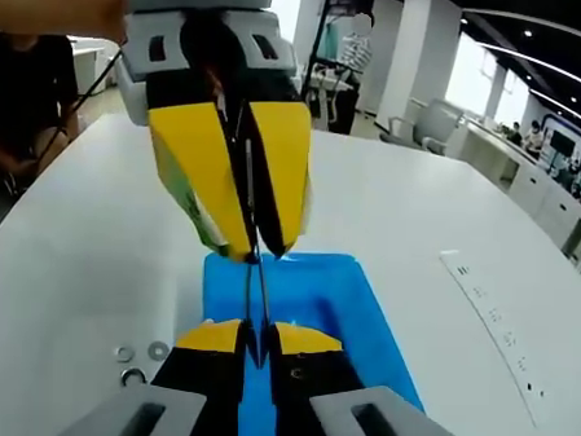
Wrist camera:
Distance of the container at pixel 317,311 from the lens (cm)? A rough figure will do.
23 cm
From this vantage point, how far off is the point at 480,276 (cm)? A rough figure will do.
33 cm
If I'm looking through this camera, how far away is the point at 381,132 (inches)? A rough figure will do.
152 in
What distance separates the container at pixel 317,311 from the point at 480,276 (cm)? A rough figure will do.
28 cm
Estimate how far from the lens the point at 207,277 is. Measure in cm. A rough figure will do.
17 cm
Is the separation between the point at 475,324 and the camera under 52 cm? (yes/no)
Yes
